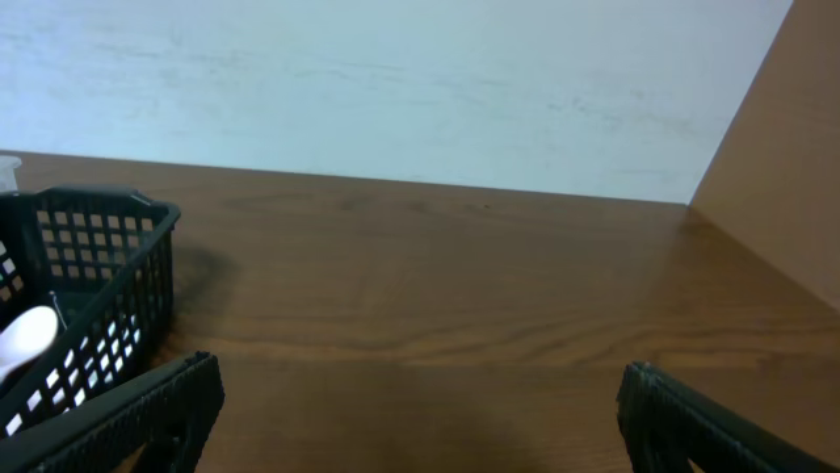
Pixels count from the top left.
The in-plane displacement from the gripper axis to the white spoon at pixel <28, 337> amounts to 264 millimetres to the left and 110 millimetres down.
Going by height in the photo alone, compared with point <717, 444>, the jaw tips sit higher.
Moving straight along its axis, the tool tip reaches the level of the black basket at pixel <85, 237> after 240 millimetres.
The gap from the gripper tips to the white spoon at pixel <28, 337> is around 326 millimetres.
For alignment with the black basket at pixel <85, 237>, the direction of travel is left.
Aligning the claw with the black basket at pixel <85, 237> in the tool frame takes 273 millimetres to the left and 74 millimetres down.
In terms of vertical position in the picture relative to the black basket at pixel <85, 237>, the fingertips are further down.
